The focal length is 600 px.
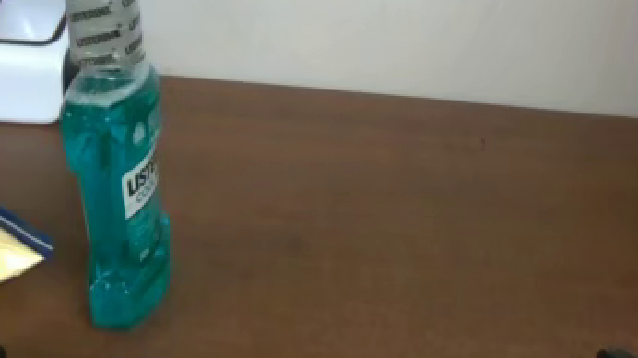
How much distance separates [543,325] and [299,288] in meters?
0.15

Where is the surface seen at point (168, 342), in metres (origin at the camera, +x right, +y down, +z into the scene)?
(-0.081, 0.087, 0.322)

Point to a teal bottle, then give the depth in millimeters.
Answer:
(122,159), 273 millimeters

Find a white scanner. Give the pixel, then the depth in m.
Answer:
(15, 52), 0.484 m

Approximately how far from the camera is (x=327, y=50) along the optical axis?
2.025 feet

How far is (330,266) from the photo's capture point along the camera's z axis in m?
0.39

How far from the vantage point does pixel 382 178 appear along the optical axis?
1.601ft

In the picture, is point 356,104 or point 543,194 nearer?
point 543,194

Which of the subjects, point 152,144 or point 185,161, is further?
point 185,161

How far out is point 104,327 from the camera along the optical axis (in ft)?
1.06

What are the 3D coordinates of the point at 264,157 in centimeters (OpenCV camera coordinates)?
(-4.6, -1.8, 50.0)

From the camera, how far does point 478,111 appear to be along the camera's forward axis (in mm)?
622

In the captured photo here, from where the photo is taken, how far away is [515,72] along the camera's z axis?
0.63 meters

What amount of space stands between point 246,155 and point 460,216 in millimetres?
179

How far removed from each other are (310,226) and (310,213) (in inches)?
0.62

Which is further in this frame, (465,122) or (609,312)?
(465,122)

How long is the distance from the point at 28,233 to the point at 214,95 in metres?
0.28

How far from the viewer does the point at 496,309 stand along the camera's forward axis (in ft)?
1.21

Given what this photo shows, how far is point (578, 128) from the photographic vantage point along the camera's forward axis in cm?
61.4
